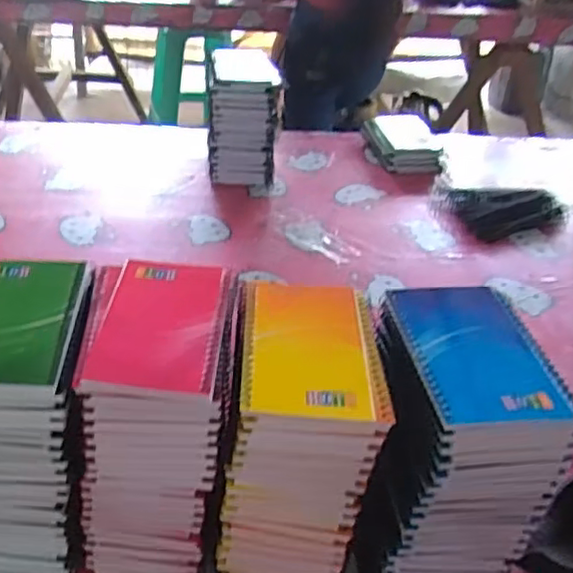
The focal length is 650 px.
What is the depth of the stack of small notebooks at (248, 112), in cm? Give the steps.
Edges: (252, 49), (252, 193)
Actual size ≈ 22.7 cm
Size in the image = 193 − 49 = 144 px
Depth = focal length × actual size / size in the image = 650 × 22.7 / 144 = 102.5 cm
